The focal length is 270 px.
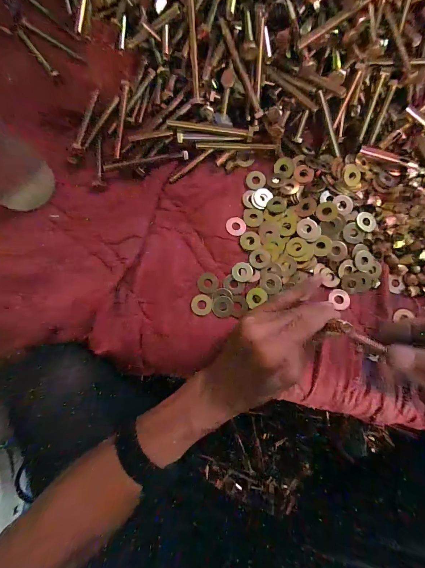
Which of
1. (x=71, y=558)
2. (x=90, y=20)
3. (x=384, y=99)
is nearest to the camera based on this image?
(x=71, y=558)

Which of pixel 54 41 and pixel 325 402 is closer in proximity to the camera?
pixel 325 402

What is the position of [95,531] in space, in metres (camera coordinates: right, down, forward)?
(-0.124, 0.262, 0.297)

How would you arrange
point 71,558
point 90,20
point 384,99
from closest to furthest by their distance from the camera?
point 71,558 < point 384,99 < point 90,20

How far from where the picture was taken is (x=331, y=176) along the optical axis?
334mm

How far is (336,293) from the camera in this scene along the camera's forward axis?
0.323 metres

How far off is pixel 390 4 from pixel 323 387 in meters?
0.433

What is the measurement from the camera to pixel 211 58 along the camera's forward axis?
1.009ft

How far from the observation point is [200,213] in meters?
0.341

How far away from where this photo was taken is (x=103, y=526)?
303 millimetres

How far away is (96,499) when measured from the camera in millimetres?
306

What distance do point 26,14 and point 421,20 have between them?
51.3cm

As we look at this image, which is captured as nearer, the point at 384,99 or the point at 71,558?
the point at 71,558

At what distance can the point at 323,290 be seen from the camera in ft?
1.067

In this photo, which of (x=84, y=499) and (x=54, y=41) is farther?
(x=54, y=41)

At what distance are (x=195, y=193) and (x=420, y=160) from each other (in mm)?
289

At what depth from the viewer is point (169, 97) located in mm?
347

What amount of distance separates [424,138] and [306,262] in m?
0.218

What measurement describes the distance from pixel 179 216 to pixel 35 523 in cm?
34.4

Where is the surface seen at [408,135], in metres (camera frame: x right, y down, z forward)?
(0.246, -0.186, 0.336)

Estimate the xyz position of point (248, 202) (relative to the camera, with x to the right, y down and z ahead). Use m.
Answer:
(0.045, -0.103, 0.341)

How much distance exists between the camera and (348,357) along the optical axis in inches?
12.02

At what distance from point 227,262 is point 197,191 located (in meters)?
0.101
